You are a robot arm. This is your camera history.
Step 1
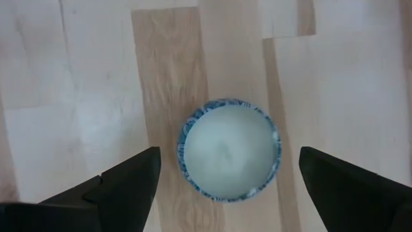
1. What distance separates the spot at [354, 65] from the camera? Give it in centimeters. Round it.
17
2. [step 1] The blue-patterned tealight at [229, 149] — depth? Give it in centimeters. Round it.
13
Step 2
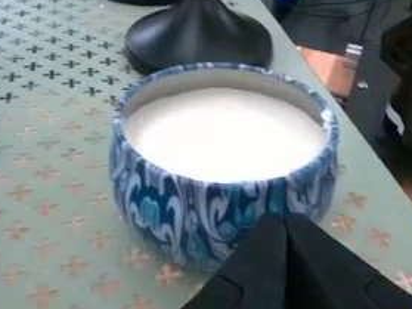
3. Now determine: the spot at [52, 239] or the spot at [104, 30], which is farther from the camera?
spot at [104, 30]
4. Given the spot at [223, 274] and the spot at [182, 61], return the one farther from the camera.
spot at [182, 61]
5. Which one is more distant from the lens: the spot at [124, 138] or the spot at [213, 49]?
spot at [213, 49]
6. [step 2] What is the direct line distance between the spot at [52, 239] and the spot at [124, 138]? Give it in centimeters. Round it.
4
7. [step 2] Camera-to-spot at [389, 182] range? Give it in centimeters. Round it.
16
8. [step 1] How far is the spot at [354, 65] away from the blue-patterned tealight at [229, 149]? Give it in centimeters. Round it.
12
